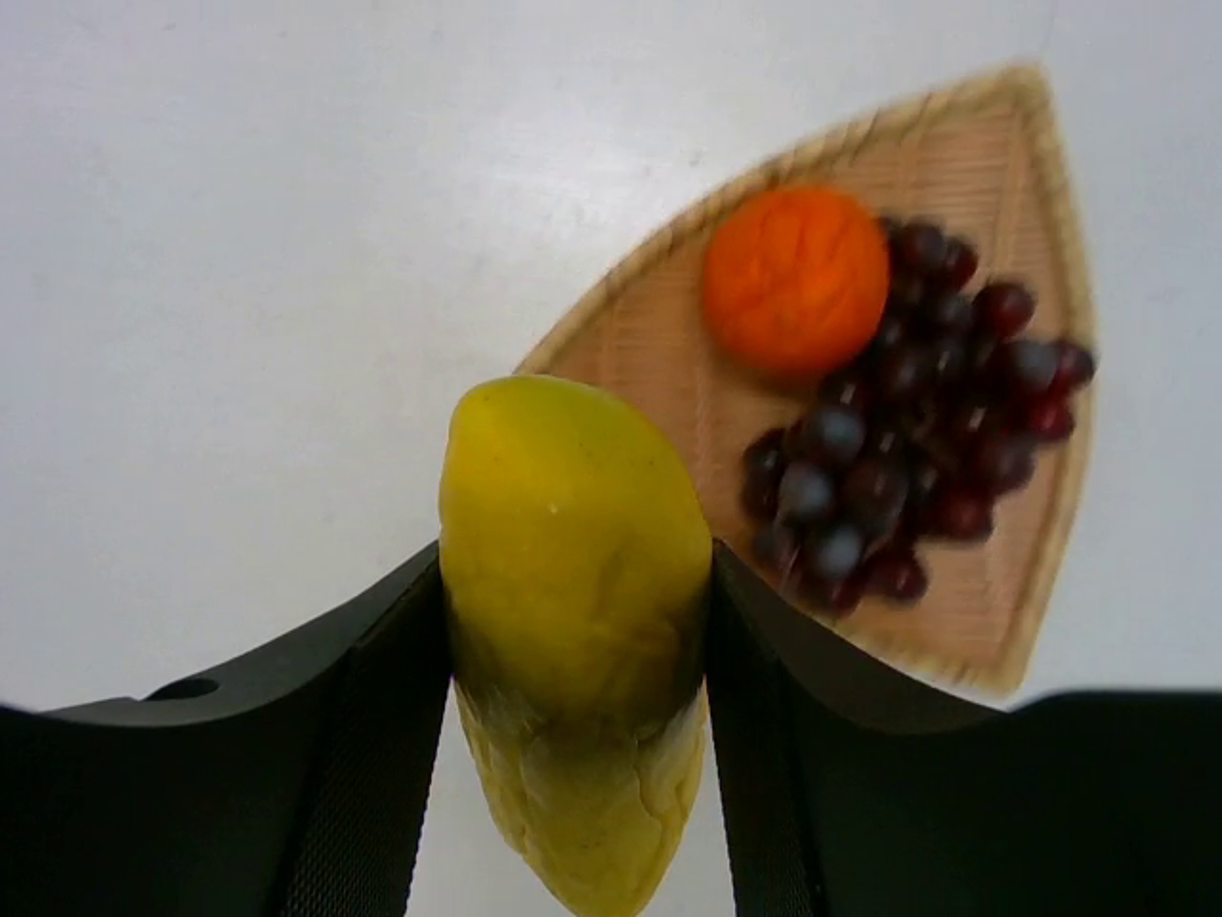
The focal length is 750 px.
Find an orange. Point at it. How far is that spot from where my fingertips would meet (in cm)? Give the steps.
Where the fingertips would meet: pixel (579, 553), depth ≈ 14.9 cm
Orange: pixel (795, 277), depth ≈ 23.9 cm
Forward = object depth - fingertip depth = 23.9 - 14.9 = 9.0 cm
Right of the fingertips ≈ 6.5 cm
Down from the fingertips ≈ -7.8 cm
Total distance = sqrt(forward^2 + right^2 + down^2) = sqrt(9.0^2 + 6.5^2 + (-7.8)^2) = 13.6 cm
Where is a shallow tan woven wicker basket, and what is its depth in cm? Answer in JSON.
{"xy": [965, 153], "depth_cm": 27.1}
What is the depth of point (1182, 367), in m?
0.307
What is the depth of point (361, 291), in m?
0.309
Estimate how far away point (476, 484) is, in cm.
11.5
